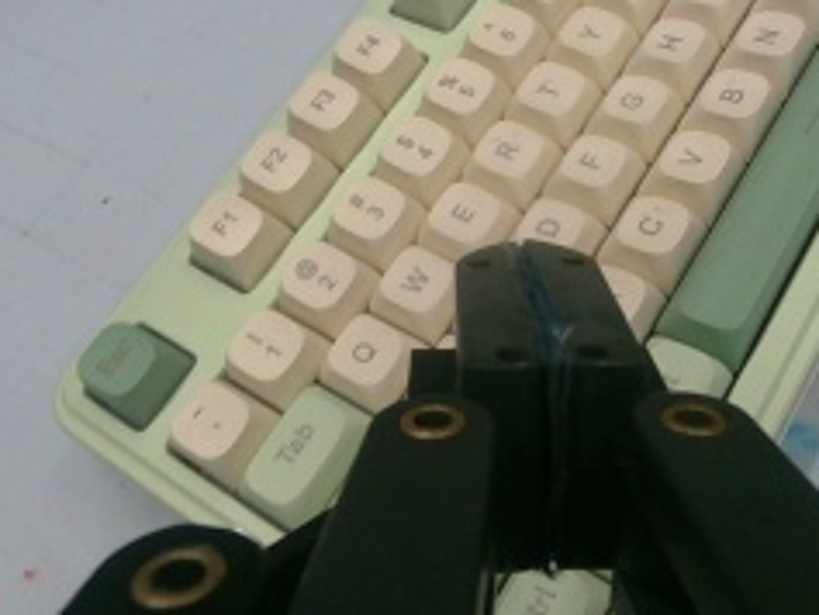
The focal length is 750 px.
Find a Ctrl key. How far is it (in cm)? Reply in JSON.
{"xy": [133, 364], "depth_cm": 15.8}
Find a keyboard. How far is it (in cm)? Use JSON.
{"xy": [654, 105], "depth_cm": 16.6}
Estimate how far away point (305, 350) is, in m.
0.156
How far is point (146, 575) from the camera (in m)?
0.061
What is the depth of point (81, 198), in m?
0.239
